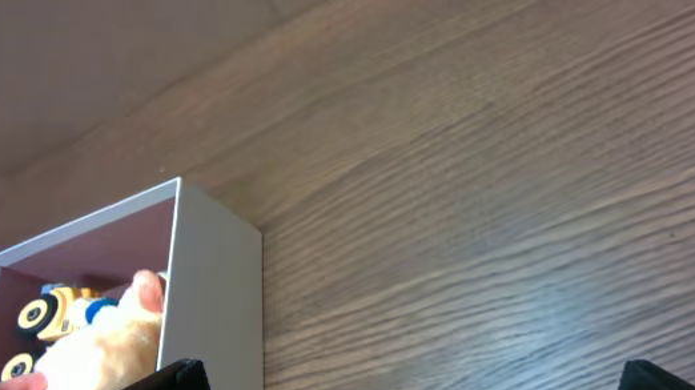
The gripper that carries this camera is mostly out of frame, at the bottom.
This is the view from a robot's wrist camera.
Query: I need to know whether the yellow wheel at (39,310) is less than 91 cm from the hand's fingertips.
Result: Yep
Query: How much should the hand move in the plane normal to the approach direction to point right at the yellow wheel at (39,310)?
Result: Left: 28.7 cm, down: 12.6 cm
